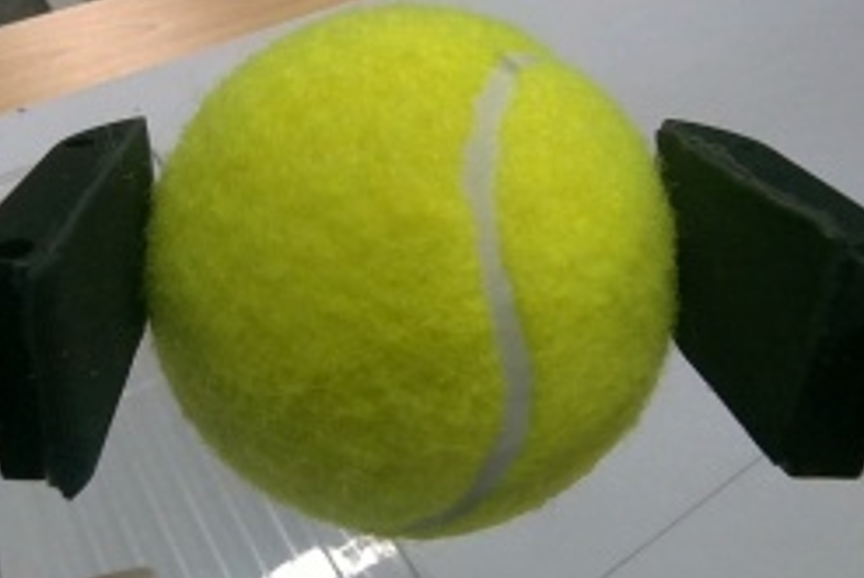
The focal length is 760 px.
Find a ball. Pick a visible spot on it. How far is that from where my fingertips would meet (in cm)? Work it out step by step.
Where the fingertips would meet: pixel (386, 205), depth: about 10.8 cm
Ball: pixel (411, 271), depth: about 8.1 cm
Forward = object depth - fingertip depth = 8.1 - 10.8 = -2.7 cm
Right of the fingertips: about 0.1 cm
Down from the fingertips: about 0.8 cm
Distance = sqrt(forward^2 + right^2 + down^2) = sqrt((-2.7)^2 + 0.1^2 + 0.8^2) = 2.8 cm
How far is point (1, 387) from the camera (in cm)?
7.8
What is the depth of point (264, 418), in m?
0.089
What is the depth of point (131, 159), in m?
0.100
